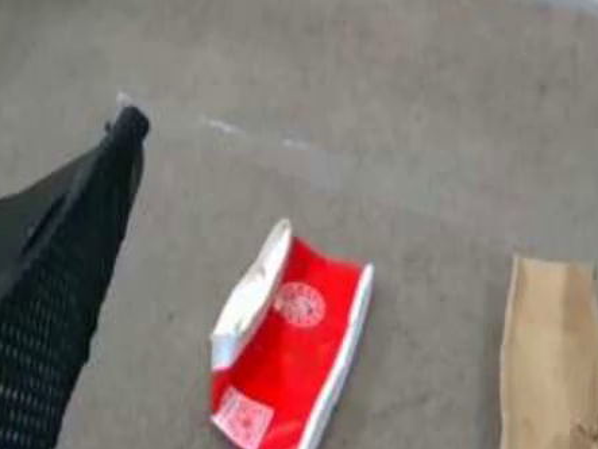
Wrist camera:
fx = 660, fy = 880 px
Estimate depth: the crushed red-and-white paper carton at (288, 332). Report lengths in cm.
approximately 49.9 centimeters
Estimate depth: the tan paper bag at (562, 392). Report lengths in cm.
approximately 45.6 centimeters
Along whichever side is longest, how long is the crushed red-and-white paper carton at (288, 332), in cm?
approximately 14.7 centimeters
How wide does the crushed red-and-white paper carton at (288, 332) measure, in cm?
approximately 9.8 centimeters
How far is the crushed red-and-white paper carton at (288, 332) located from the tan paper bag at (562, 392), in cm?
approximately 20.0 centimeters
